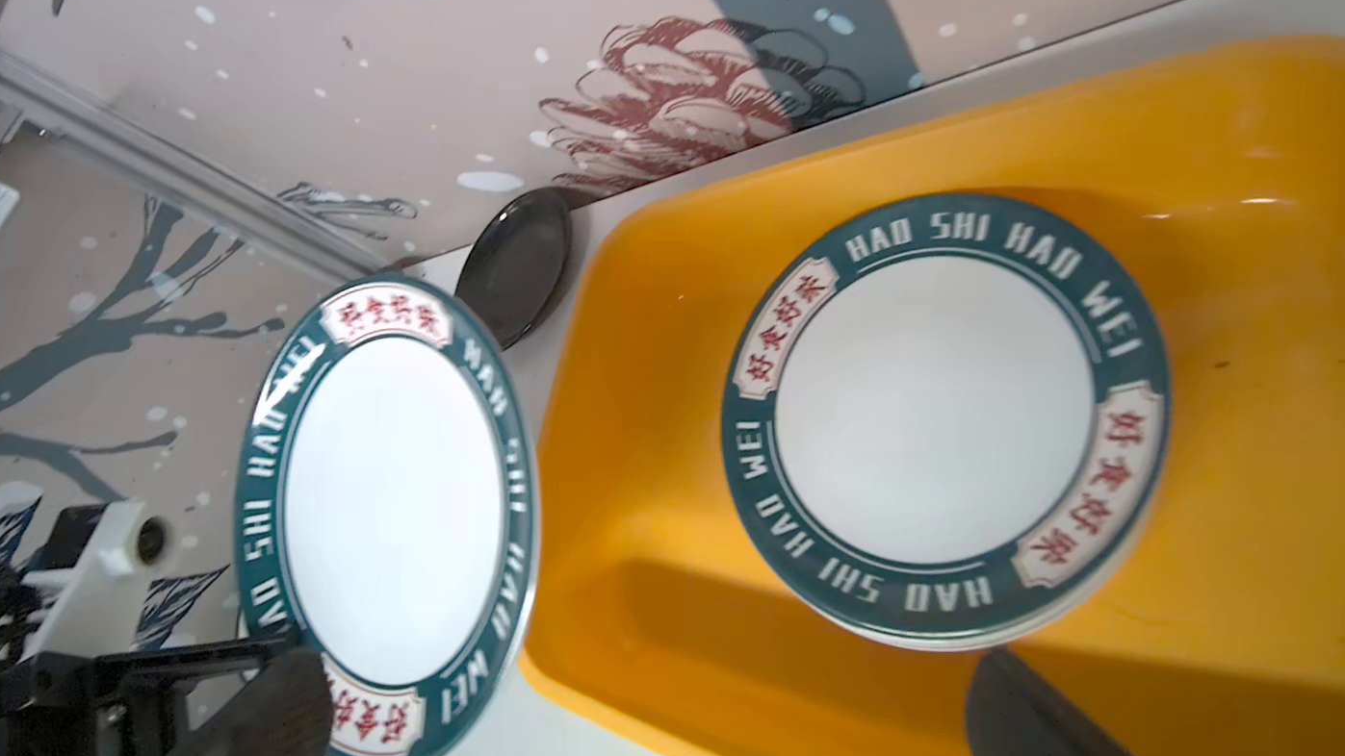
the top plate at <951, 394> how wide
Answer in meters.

0.175 meters

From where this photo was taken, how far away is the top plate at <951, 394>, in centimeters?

27.6 centimeters

